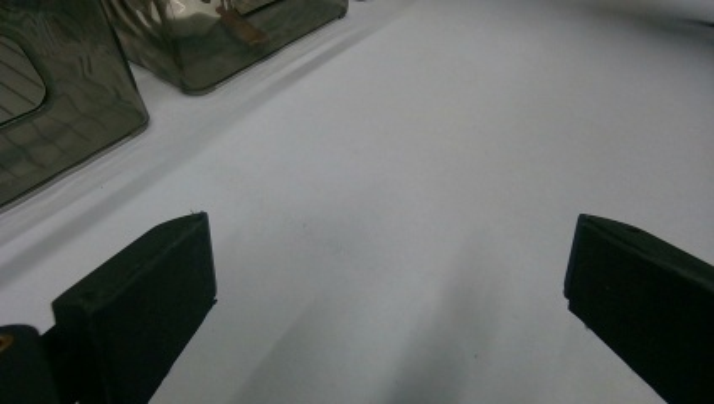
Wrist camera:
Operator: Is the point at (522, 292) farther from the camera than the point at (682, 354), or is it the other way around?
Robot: The point at (522, 292)
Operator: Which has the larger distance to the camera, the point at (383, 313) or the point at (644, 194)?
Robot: The point at (644, 194)
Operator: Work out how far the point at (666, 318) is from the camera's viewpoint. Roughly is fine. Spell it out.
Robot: Six centimetres
